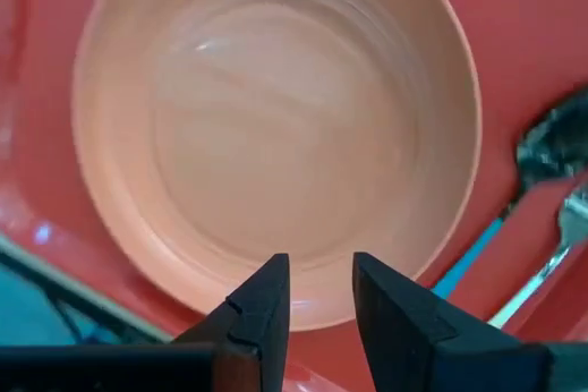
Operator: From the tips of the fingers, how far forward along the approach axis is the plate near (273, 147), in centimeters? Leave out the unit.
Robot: 15.3
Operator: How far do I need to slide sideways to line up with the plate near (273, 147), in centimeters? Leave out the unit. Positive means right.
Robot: -2.1
